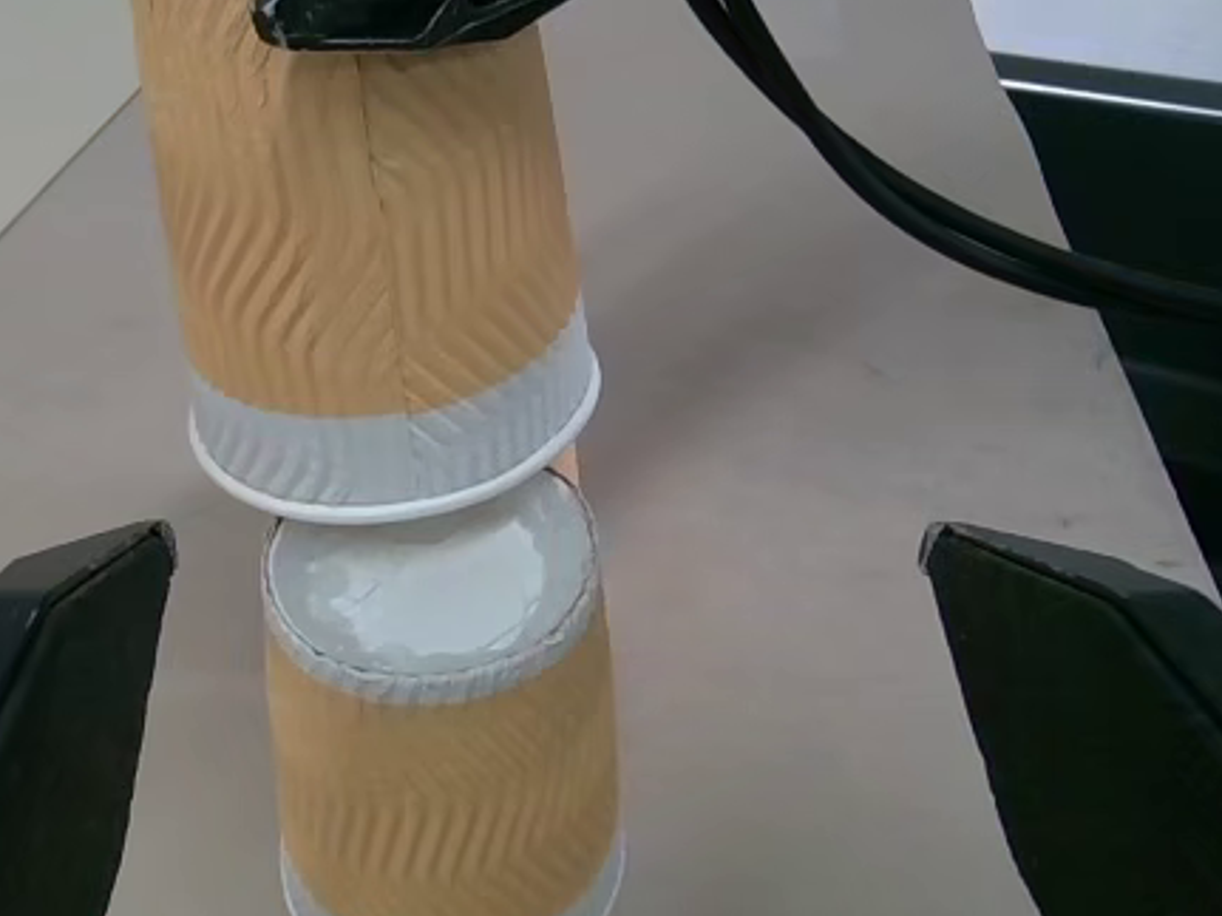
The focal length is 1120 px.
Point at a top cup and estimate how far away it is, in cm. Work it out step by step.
Pixel: (367, 219)
Endpoints: (162, 207), (557, 150)
Size in pixels = sqrt((557 - 162)^2 + (207 - 150)^2) = 399 px
Real size ≈ 5.3 cm
Distance from the camera = focal length * real size / size in pixels = 1120 * 5.3 / 399 = 14.9 cm
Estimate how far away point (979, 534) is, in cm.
9.1
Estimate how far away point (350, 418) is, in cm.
15.0
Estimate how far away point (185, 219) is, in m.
0.144
